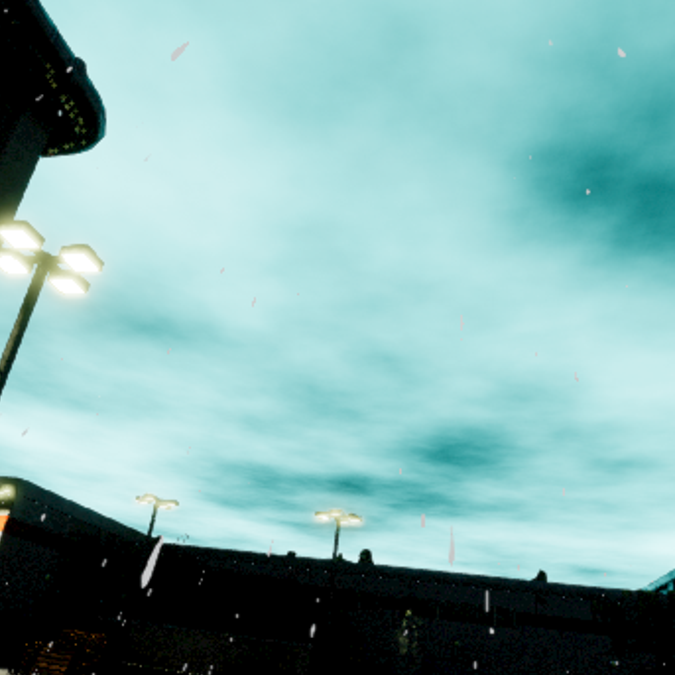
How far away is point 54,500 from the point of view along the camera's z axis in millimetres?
43327

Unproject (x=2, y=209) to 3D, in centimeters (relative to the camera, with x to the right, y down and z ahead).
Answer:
(-716, -274, 1297)

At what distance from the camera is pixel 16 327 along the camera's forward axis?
12.5 m

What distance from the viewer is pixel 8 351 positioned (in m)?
12.2

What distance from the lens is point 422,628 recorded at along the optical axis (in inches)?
2048

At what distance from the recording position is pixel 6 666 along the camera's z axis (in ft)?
129

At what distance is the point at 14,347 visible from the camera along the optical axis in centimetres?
1231

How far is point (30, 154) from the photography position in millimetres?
13772

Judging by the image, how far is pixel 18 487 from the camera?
131ft

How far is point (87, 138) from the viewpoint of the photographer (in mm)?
14911
